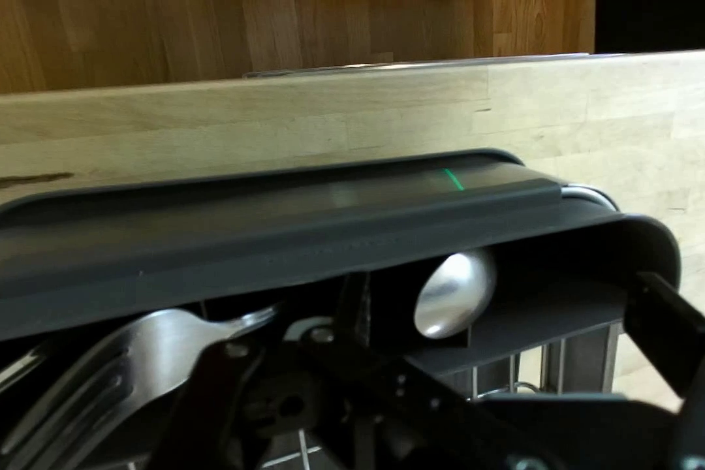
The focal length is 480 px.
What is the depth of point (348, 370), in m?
0.098
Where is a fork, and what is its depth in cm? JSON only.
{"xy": [161, 353], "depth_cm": 13.7}
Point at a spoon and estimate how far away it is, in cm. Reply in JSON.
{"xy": [456, 295], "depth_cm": 17.7}
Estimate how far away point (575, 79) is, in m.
0.344
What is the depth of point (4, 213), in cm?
20.0
